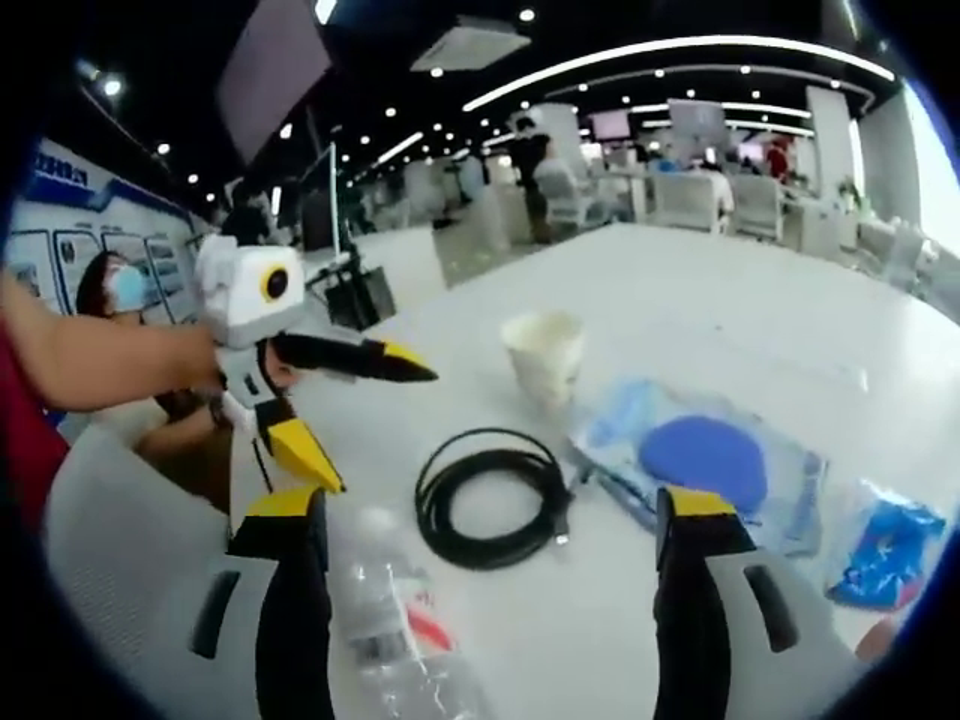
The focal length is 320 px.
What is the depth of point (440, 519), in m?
0.206
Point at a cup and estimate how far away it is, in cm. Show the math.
Position in the image: (551, 333)
Endpoints: (543, 312), (543, 408)
Span in pixels = 408 - 312 = 96 px
Physical span ~ 8.8 cm
Depth = focal length * physical span / span in pixels = 320 * 8.8 / 96 = 29.3 cm
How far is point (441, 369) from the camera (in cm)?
40.4
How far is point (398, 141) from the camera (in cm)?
403.8
